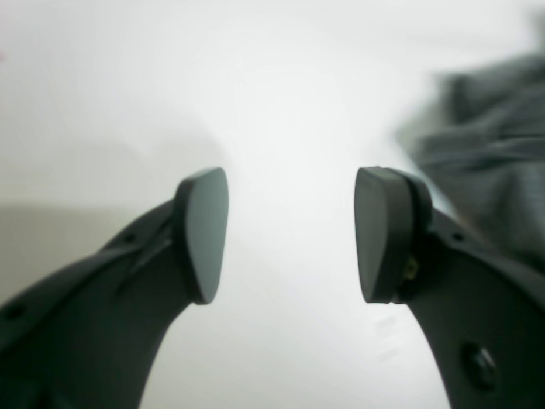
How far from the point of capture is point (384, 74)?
0.663 ft

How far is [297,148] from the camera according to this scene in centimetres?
19.1

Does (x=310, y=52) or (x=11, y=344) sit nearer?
(x=11, y=344)

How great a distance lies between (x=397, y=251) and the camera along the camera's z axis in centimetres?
7.9

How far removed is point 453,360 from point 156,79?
0.645ft

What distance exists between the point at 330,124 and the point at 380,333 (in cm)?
12.8

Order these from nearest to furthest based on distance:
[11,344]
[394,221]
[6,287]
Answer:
1. [11,344]
2. [394,221]
3. [6,287]

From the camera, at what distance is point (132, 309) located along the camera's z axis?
2.95 inches

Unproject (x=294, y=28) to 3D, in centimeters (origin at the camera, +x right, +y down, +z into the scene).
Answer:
(1.5, -11.2, 20.3)

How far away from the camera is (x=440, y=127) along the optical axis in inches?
7.86

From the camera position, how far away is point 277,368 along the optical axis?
170 mm

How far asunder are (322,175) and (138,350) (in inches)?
5.41

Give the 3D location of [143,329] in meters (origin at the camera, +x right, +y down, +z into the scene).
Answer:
(-0.031, 0.030, 0.079)

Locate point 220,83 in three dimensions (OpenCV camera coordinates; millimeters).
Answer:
(-30, -72, 194)

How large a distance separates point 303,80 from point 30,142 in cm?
15.6

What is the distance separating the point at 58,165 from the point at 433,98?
0.747 ft

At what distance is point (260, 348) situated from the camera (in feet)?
0.56

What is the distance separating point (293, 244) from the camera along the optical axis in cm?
18.2

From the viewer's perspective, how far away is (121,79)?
19.0 centimetres

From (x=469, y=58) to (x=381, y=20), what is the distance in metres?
0.07

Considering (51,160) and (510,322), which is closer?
(510,322)

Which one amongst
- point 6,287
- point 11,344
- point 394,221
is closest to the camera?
point 11,344

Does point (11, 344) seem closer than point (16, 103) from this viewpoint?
Yes
